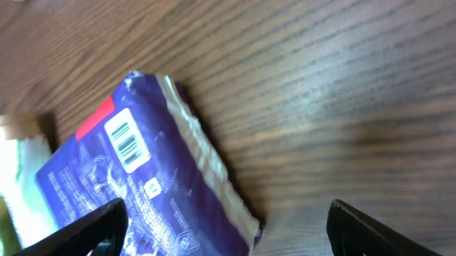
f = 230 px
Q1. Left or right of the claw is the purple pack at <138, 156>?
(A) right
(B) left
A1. (B)

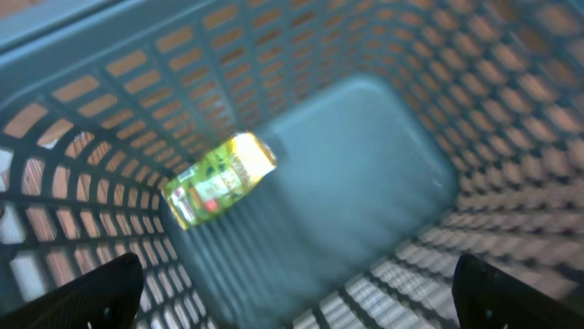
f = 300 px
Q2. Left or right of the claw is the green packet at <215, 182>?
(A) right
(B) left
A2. (B)

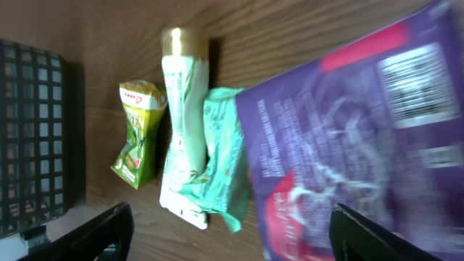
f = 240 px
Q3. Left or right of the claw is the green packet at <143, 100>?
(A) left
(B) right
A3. (A)

